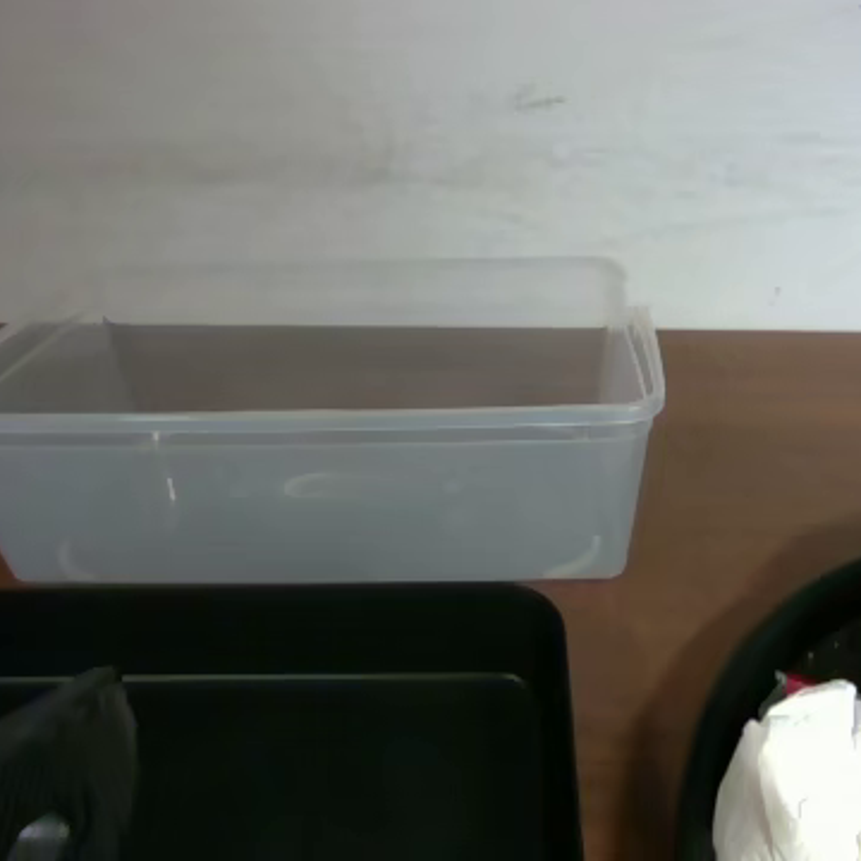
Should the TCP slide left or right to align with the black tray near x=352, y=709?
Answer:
left
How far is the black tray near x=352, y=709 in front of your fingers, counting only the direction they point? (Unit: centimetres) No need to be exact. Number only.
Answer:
15
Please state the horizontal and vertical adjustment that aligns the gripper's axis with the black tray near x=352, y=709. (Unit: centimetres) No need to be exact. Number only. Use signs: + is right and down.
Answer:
-6, 15
